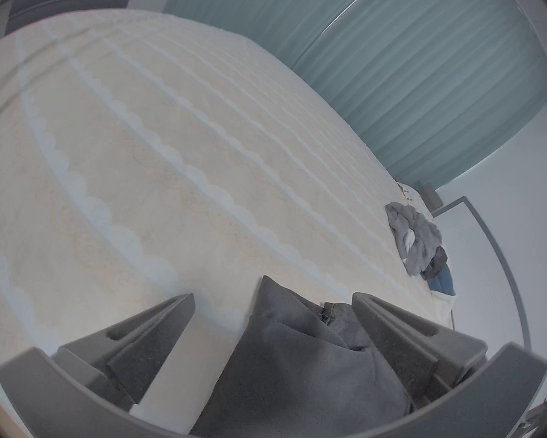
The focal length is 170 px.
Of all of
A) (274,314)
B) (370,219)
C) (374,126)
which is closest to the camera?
(274,314)

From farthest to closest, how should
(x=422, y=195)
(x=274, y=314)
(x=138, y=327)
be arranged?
(x=422, y=195) → (x=274, y=314) → (x=138, y=327)

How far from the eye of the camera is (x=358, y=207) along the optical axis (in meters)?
0.332

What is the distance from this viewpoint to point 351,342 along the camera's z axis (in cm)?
13.7

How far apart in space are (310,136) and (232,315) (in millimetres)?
371

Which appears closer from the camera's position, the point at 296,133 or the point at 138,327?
the point at 138,327

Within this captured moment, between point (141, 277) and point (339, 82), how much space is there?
1587mm

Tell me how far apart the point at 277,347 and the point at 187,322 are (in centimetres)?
6.1

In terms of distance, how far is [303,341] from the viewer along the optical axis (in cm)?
11.2

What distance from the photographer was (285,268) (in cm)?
15.1

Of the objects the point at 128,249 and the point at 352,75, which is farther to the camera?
the point at 352,75

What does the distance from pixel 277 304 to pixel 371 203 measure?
0.390 metres

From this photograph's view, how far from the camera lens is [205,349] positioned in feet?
0.280

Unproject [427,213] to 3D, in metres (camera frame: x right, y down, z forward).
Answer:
(0.980, -0.028, 0.869)

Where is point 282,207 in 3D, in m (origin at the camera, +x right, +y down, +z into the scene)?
(0.010, -0.012, 0.187)

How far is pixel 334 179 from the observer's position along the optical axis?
0.317 metres

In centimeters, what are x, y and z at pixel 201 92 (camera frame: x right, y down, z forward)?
(-10.2, -17.8, 19.7)

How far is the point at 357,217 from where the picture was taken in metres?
0.304

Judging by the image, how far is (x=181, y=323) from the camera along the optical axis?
7.7 centimetres

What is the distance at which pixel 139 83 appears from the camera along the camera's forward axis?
0.450 ft

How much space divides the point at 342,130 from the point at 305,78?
0.864 meters

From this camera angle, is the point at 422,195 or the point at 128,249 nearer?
the point at 128,249
